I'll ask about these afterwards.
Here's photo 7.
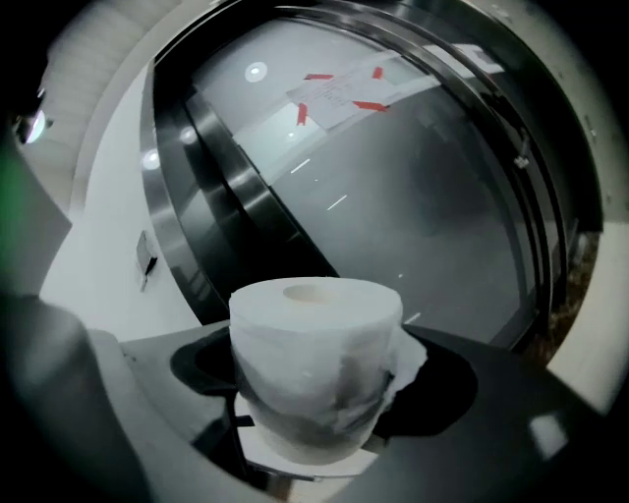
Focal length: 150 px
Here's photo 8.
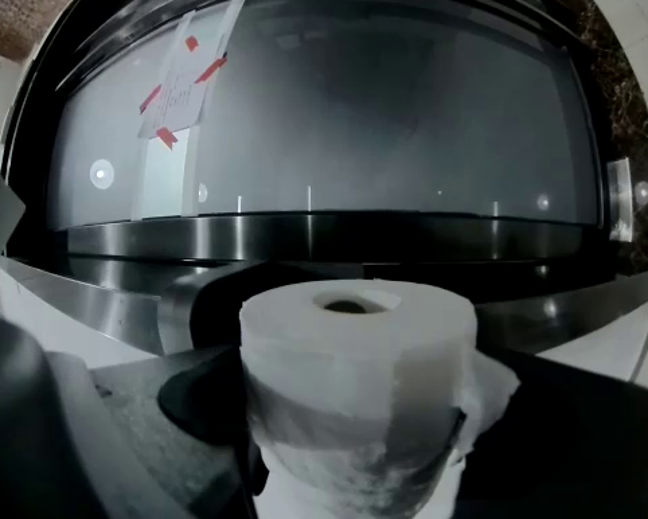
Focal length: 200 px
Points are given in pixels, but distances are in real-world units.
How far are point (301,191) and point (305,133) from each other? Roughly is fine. Roughly 12 cm.
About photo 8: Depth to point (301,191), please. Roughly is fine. Roughly 37 cm.
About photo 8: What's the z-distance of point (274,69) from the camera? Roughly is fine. Roughly 34 cm.
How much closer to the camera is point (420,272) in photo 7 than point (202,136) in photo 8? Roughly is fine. 6 cm.
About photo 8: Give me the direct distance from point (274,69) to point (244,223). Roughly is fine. Roughly 35 cm.
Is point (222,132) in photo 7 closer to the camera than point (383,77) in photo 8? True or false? False.
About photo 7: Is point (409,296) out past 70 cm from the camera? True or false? False.
